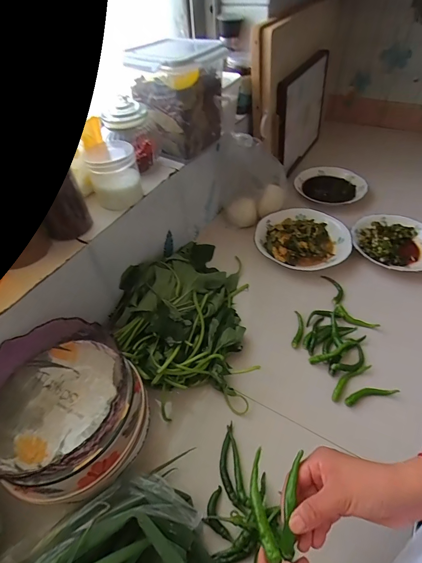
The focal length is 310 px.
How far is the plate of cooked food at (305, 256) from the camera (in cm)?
73.2
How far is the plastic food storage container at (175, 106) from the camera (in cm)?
61.5
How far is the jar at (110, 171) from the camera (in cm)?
54.2
